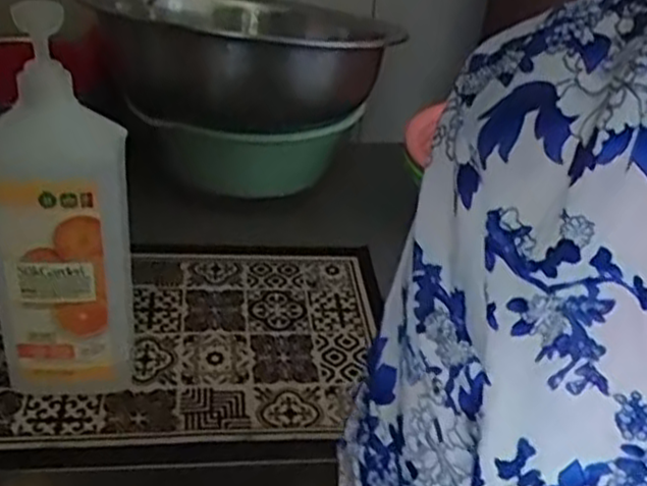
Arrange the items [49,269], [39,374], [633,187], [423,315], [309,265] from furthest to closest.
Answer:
1. [309,265]
2. [39,374]
3. [49,269]
4. [423,315]
5. [633,187]

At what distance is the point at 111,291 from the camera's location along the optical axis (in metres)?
0.58

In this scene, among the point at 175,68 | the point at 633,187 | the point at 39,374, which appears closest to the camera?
the point at 633,187

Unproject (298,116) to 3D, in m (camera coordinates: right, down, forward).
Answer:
(-0.025, -0.123, 0.763)

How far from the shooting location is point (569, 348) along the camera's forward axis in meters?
0.23

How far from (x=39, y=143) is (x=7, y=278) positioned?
0.10 meters

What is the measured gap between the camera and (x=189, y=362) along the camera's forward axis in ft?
2.22

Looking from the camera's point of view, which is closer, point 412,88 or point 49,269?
point 49,269

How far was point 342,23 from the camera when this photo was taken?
2.841 ft

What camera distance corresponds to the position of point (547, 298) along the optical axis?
0.21 m

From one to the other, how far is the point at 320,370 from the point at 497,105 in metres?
0.48

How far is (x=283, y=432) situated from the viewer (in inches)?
24.43

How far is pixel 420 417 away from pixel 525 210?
9.5 cm

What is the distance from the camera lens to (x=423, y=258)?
258 mm

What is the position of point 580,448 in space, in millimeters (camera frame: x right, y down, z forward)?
(79, 63, 238)

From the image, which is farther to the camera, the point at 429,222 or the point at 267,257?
the point at 267,257

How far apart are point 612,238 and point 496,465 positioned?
75mm

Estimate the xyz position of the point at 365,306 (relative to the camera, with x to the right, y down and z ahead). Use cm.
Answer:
(4.1, 6.2, 76.8)

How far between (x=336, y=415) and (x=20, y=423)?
0.812 ft

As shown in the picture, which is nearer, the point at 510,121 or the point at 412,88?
the point at 510,121

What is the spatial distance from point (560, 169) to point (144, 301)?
0.58 metres

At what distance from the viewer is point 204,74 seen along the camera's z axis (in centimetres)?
73.7

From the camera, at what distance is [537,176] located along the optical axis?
221 millimetres
